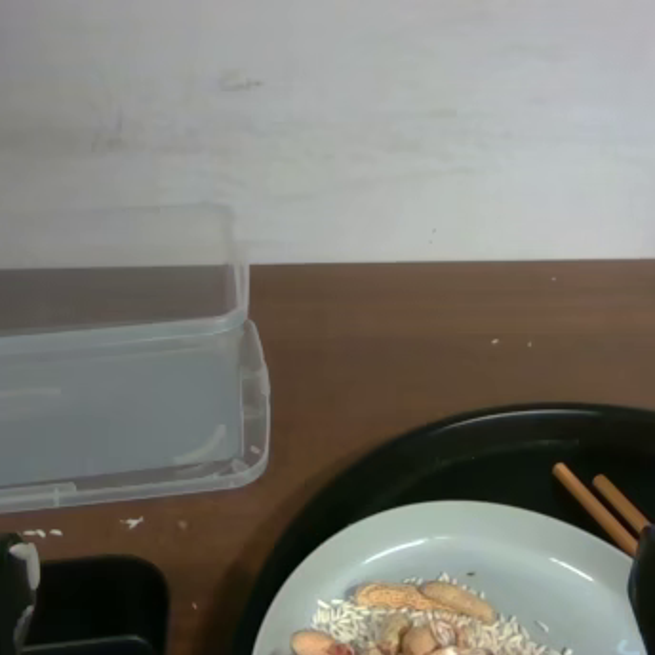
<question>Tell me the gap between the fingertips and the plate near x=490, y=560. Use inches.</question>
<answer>~8.9 inches</answer>
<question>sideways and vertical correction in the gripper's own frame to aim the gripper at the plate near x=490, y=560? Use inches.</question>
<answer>2.9 inches to the right / 6.0 inches down</answer>
